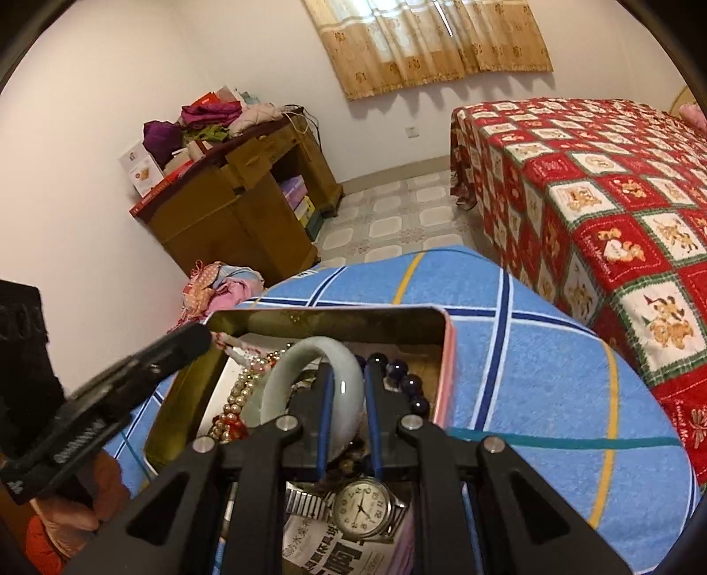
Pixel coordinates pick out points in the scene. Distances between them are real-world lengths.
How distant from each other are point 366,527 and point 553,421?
108 millimetres

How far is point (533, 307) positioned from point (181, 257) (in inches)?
55.96

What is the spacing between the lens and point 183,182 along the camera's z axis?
2.843 feet

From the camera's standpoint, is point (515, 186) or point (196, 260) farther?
point (196, 260)

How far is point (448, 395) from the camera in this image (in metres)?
0.10

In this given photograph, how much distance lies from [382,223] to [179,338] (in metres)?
1.53

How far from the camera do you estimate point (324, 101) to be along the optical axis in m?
1.52

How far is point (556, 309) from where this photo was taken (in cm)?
14.3

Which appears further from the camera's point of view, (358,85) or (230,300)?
(358,85)

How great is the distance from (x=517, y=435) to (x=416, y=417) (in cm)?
7.4

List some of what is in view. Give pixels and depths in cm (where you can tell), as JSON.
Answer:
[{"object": "silver wristwatch", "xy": [360, 508], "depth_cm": 10.6}, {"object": "blue cloth", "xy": [530, 354], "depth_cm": 12.9}, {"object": "red patterned cover", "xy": [596, 176]}, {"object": "pale green jade bangle", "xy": [309, 367]}, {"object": "wooden cabinet", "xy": [238, 207], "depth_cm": 94.5}]

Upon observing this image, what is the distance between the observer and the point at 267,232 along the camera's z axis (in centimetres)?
110.3

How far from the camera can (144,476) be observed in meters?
0.17

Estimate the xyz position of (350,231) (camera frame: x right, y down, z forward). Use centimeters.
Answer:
(3.2, -42.9, 162.0)

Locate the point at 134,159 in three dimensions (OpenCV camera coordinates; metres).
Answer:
(-0.942, -0.640, 0.808)

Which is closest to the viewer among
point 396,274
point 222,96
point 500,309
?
point 500,309

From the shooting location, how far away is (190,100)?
4.140 feet

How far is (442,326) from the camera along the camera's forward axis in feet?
0.45
